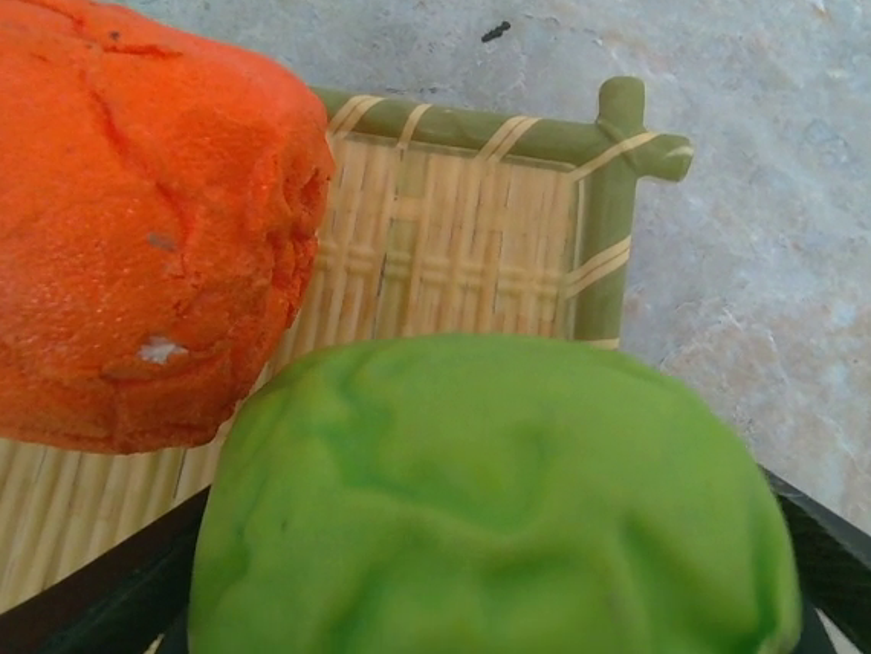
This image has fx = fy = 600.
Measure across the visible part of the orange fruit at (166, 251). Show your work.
Actual size ~ 5.1 cm
Endpoints: (166, 26), (166, 446)
Size in pixels = 446 - 26 = 420 px
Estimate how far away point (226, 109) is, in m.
0.065
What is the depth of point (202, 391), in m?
0.075
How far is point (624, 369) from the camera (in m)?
0.079
